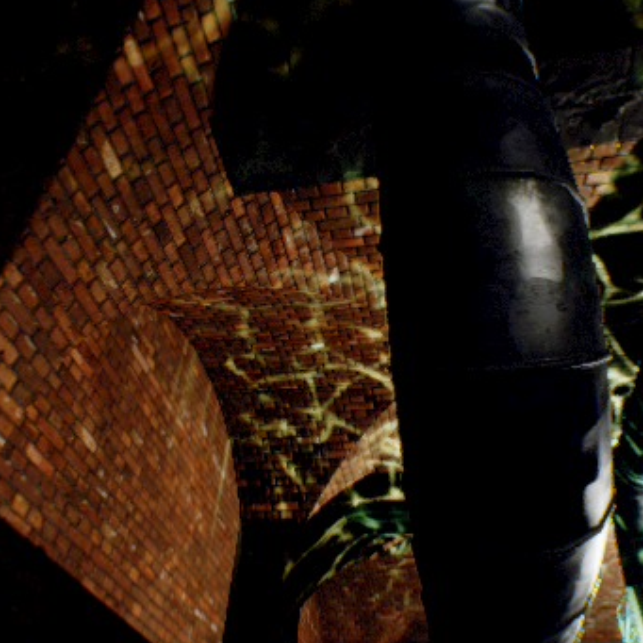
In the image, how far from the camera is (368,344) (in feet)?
18.5

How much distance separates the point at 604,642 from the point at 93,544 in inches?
376

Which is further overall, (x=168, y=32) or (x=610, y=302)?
(x=610, y=302)

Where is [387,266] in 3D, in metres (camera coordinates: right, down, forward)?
(0.20, -0.17, 1.90)

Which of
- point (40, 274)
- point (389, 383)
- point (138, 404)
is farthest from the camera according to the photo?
point (389, 383)

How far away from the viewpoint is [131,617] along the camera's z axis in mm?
4178

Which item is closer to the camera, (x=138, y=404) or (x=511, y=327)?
(x=511, y=327)

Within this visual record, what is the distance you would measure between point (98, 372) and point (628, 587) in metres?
5.18

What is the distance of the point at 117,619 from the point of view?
13.1 ft

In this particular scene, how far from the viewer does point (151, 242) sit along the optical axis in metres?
3.65

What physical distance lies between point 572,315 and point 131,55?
2.61 meters

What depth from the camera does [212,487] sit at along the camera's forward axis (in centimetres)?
593

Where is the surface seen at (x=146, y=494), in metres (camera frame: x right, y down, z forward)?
(-1.35, 1.33, 4.57)

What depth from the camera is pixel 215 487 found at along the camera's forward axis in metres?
6.03

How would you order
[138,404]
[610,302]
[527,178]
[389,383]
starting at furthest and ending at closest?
[389,383], [610,302], [138,404], [527,178]

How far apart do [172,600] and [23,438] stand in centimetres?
231

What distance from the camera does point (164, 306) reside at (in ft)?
16.3

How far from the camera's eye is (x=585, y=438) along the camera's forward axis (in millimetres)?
1641

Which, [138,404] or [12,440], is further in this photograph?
[138,404]

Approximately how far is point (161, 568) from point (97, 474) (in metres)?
1.23

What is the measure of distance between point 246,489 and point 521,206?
5.62m

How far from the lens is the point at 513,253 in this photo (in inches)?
63.8

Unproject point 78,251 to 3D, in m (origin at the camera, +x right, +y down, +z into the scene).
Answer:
(-1.32, -0.38, 3.21)
